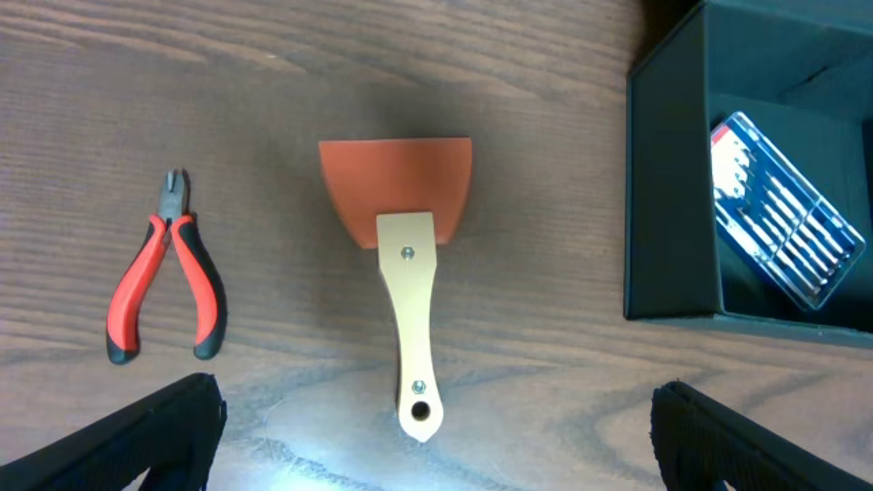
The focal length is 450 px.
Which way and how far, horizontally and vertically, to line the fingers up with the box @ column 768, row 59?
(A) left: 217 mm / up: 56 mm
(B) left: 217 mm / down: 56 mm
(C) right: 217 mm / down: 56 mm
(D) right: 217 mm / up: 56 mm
(D) right: 217 mm / up: 56 mm
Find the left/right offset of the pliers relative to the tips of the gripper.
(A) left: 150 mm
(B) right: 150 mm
(A) left: 150 mm
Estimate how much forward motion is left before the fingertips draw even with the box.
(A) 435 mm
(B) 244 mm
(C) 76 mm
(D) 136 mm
(B) 244 mm
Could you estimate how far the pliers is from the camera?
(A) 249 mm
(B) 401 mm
(A) 249 mm
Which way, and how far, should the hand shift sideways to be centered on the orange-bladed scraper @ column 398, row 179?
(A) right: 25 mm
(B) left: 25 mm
(B) left: 25 mm
